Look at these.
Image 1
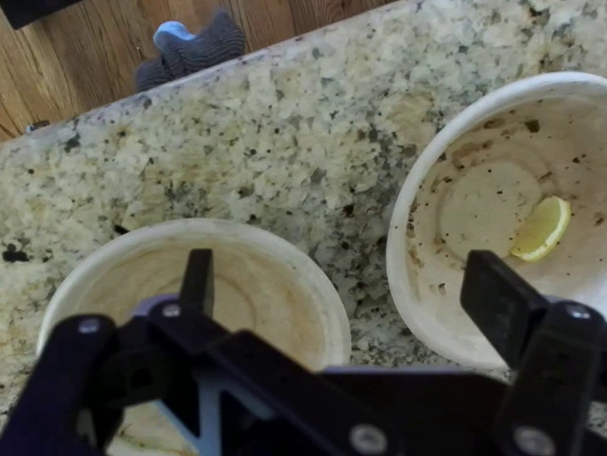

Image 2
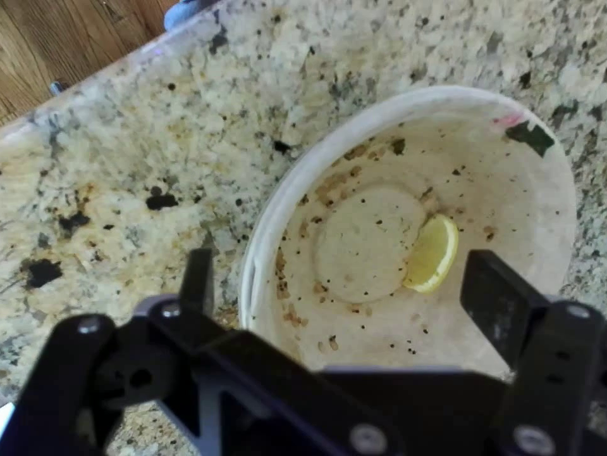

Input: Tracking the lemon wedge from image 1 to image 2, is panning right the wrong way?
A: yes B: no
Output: A
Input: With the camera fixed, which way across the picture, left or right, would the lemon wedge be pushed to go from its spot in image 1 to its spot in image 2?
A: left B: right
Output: A
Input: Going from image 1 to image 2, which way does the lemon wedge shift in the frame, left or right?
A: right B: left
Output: B
